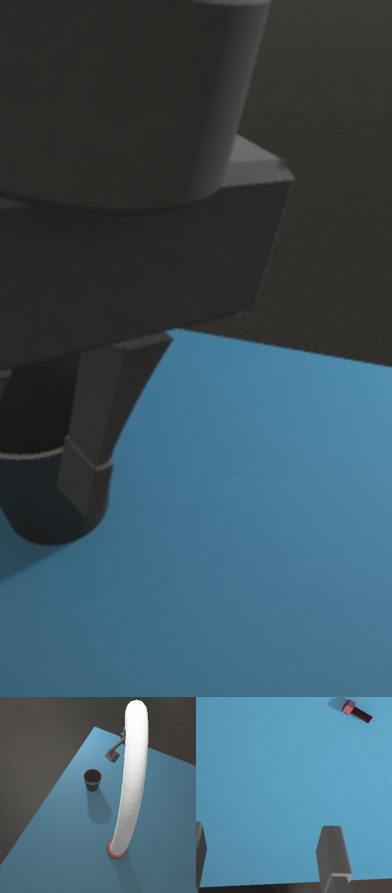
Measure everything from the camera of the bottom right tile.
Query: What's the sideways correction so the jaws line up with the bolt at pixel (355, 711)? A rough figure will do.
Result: Right by 9 cm
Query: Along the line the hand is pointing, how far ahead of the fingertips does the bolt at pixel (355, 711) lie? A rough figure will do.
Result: About 19 cm
